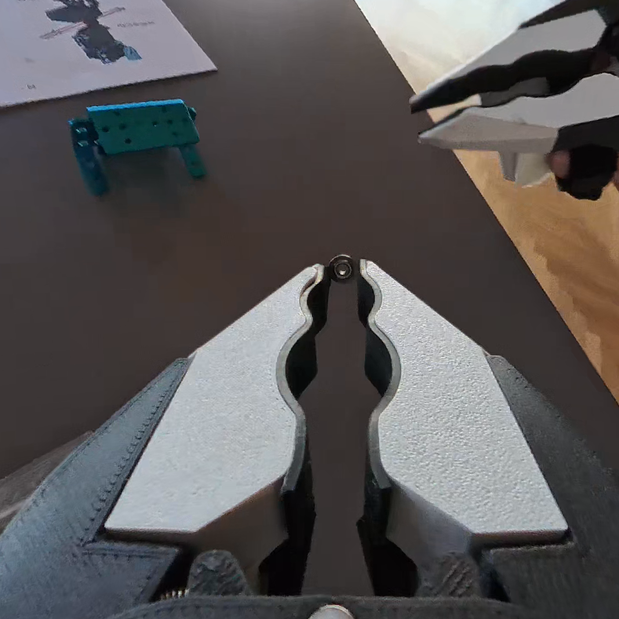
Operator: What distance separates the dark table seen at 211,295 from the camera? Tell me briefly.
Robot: Approximately 22.6cm.
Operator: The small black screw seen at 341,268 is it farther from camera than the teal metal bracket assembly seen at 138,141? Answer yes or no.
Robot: no
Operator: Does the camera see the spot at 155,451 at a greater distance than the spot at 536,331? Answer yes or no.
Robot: no
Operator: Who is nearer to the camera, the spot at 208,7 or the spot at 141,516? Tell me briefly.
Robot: Pretty sure it's the spot at 141,516.
